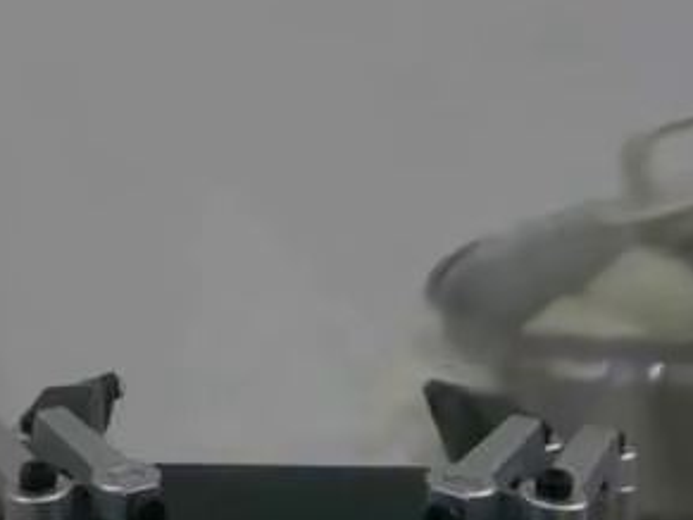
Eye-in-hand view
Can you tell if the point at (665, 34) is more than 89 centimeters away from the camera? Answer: no
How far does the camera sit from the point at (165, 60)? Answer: The camera's distance to the point at (165, 60) comes out to 68.2 centimeters.
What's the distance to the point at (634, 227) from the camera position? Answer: In camera coordinates, the point at (634, 227) has a depth of 50.6 centimeters.
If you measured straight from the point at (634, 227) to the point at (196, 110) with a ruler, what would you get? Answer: distance from the point at (634, 227) to the point at (196, 110) is roughly 38.0 centimeters
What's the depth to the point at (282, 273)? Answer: Looking through the camera, the point at (282, 273) is about 72.4 centimeters away.
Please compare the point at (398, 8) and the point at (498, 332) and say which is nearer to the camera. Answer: In the depth comparison of the point at (398, 8) and the point at (498, 332), the closer one is the point at (498, 332).
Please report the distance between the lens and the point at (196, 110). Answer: The estimated depth of the point at (196, 110) from the camera is 69.2 centimeters.
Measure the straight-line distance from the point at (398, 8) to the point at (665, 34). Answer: The distance of the point at (398, 8) from the point at (665, 34) is about 23.4 centimeters.
